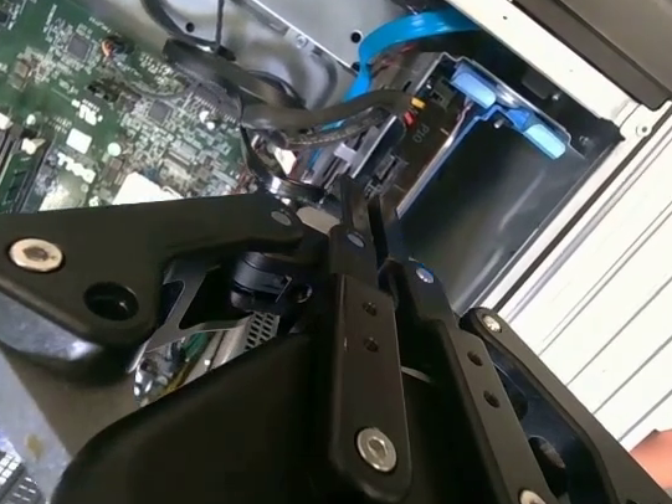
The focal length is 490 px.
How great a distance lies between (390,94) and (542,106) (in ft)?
0.184

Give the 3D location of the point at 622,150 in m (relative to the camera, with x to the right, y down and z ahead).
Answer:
(0.100, -0.035, 0.168)

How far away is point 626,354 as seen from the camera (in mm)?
384

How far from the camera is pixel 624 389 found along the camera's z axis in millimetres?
398

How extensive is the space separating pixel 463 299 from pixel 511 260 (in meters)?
0.028

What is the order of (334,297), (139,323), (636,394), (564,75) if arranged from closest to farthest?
(139,323) → (334,297) → (564,75) → (636,394)

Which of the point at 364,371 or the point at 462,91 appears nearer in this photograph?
the point at 364,371

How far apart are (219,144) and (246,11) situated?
8.6 cm

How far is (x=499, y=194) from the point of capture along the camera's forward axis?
23.5 centimetres

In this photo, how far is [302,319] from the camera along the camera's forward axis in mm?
104

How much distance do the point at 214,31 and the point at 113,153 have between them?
0.103m

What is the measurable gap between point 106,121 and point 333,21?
18.0 cm

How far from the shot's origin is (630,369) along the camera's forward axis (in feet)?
1.278

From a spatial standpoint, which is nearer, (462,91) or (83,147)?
(462,91)

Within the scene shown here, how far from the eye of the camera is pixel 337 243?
11.6cm

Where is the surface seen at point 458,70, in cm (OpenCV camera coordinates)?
(4.4, -6.5, 17.3)

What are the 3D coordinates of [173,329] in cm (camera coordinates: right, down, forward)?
(-3.1, 1.5, 9.5)

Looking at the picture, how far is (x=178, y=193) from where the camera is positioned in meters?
0.335

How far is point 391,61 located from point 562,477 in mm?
163

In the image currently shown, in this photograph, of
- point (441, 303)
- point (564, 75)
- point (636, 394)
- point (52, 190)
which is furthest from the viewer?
point (636, 394)

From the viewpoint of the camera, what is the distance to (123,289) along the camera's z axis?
0.245 feet

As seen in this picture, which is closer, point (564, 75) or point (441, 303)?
point (441, 303)

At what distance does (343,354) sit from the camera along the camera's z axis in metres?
0.080
